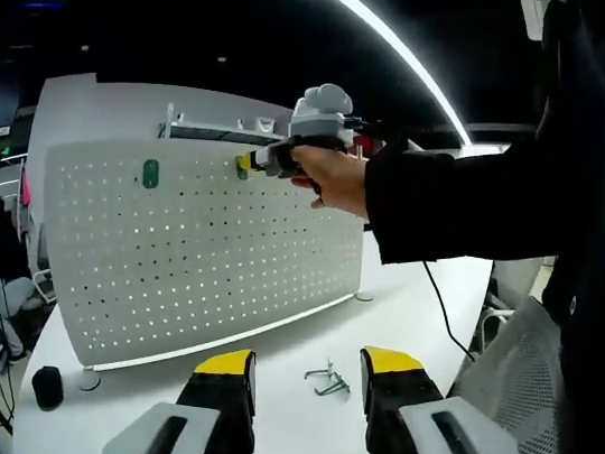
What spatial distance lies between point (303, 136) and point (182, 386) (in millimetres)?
398

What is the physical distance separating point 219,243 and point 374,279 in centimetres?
59.1

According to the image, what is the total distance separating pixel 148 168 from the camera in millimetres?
299

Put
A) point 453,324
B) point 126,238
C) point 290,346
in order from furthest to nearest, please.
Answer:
point 453,324, point 290,346, point 126,238

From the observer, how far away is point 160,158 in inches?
12.21

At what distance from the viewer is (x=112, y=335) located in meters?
0.264

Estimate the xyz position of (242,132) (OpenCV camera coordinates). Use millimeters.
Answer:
(-673, -1063, 2468)

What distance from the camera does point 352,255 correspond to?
2.069 ft

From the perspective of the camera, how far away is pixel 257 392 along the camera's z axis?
27.7cm

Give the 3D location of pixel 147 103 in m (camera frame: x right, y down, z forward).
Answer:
(-1.863, -1.513, 2.122)

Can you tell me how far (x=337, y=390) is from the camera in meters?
0.283

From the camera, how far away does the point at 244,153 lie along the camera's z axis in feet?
1.330

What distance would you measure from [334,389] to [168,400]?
0.245m

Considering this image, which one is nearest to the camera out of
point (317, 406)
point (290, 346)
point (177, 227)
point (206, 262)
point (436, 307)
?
point (317, 406)

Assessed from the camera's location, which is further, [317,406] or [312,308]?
[312,308]

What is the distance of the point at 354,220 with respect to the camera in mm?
626

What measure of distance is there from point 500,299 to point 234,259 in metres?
1.313

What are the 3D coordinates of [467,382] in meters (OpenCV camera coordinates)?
(0.247, 0.228, 0.230)

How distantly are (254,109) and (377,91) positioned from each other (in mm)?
1838

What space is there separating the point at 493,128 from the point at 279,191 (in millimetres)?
5230

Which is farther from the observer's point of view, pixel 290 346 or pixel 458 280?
pixel 458 280

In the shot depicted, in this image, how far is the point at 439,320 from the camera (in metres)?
0.468

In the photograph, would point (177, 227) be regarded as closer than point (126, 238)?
No
